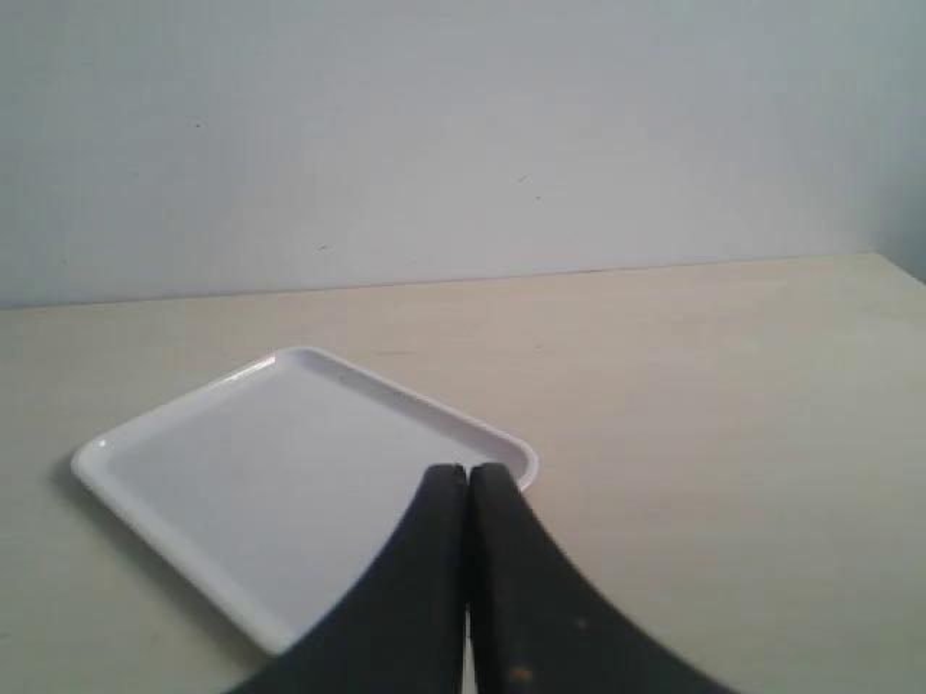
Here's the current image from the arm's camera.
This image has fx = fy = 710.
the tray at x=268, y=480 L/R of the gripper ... left
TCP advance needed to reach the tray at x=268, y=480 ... 0.29 meters
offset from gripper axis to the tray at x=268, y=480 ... left by 0.12 meters and down by 0.18 meters
